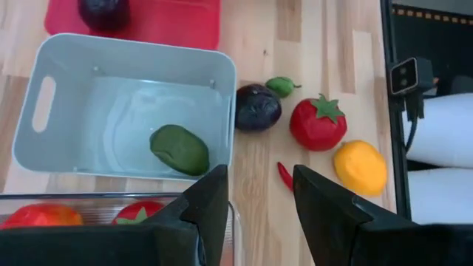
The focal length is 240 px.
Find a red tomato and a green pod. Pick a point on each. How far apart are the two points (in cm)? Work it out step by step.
Red tomato: pixel (137, 211), depth ≈ 24.2 cm
Green pod: pixel (178, 147), depth ≈ 26.0 cm
Offset in the image plane ≈ 7.5 cm
Depth offset = 26.0 − 24.2 = 1.8 cm
Total distance = √(offset in the image plane² + depth offset²) = √(7.5² + 1.8²) = 7.7 cm
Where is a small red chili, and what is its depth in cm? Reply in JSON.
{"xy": [286, 177], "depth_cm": 31.2}
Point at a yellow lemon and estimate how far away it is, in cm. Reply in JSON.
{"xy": [358, 159], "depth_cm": 28.7}
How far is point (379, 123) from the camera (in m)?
0.356
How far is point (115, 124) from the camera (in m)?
0.300
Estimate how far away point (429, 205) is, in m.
0.513
